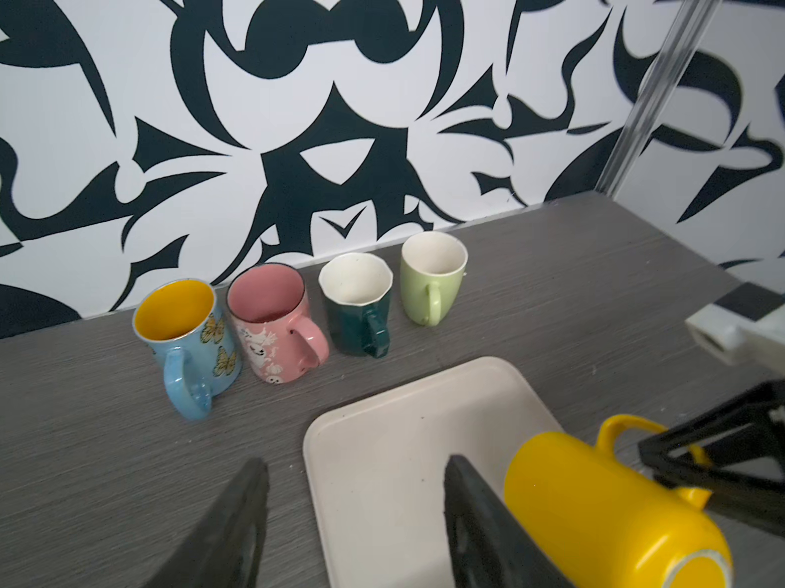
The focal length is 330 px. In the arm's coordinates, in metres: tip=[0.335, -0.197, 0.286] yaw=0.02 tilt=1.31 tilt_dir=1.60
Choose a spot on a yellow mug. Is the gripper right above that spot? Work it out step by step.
Yellow mug: pixel (628, 536)
Spot straight below the gripper: below the image
Gap right in the image ≈ 0.144 m
Gap up in the image ≈ 0.012 m
Image right, in the arm's axes = (cos(yaw), sin(yaw)) = (cos(0.02), sin(0.02)) = (1.000, 0.020)
Image up, in the arm's axes = (-sin(yaw), cos(yaw)) = (-0.020, 1.000)
Move = gap right · image right + gap up · image up = 0.144 · (1.000, 0.020) + 0.012 · (-0.020, 1.000) = (0.144, 0.015) m
Goal = tip + move = (0.335, -0.197) + (0.144, 0.015) = (0.479, -0.182) m
Distance to move = √(0.144² + 0.015²) = 0.145 m
Lined up (within 0.02 m)? 0.145 ≥ 0.02, so no
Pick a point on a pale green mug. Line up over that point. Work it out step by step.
Pale green mug: pixel (432, 252)
Spot straight below the gripper: below the image
Gap right in the image ≈ 0.110 m
Gap up in the image ≈ 0.334 m
Image right, in the arm's axes = (cos(yaw), sin(yaw)) = (cos(0.02), sin(0.02)) = (1.000, 0.020)
Image up, in the arm's axes = (-sin(yaw), cos(yaw)) = (-0.020, 1.000)
Move = gap right · image right + gap up · image up = 0.110 · (1.000, 0.020) + 0.334 · (-0.020, 1.000) = (0.103, 0.336) m
Goal = tip + move = (0.335, -0.197) + (0.103, 0.336) = (0.438, 0.139) m
Distance to move = √(0.103² + 0.336²) = 0.351 m
Lined up to begin with (within 0.02 m)? 0.351 ≥ 0.02, so no
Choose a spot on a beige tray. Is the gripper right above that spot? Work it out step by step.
Beige tray: pixel (378, 447)
Spot straight below the gripper: below the image
Gap right in the image ≈ 0.025 m
Gap up in the image ≈ 0.128 m
Image right, in the arm's axes = (cos(yaw), sin(yaw)) = (cos(0.02), sin(0.02)) = (1.000, 0.020)
Image up, in the arm's axes = (-sin(yaw), cos(yaw)) = (-0.020, 1.000)
Move = gap right · image right + gap up · image up = 0.025 · (1.000, 0.020) + 0.128 · (-0.020, 1.000) = (0.022, 0.129) m
Goal = tip + move = (0.335, -0.197) + (0.022, 0.129) = (0.357, -0.068) m
Distance to move = √(0.022² + 0.129²) = 0.131 m
Lined up (within 0.02 m)? 0.131 ≥ 0.02, so no
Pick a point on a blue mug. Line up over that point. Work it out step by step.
Blue mug: pixel (179, 318)
Spot straight below the gripper: below the image
Gap right in the image ≈ -0.204 m
Gap up in the image ≈ 0.237 m
Image right, in the arm's axes = (cos(yaw), sin(yaw)) = (cos(0.02), sin(0.02)) = (1.000, 0.020)
Image up, in the arm's axes = (-sin(yaw), cos(yaw)) = (-0.020, 1.000)
Move = gap right · image right + gap up · image up = -0.204 · (1.000, 0.020) + 0.237 · (-0.020, 1.000) = (-0.209, 0.233) m
Goal = tip + move = (0.335, -0.197) + (-0.209, 0.233) = (0.126, 0.036) m
Distance to move = √((-0.209)² + 0.233²) = 0.313 m
Lined up to begin with (within 0.02 m)? 0.313 ≥ 0.02, so no
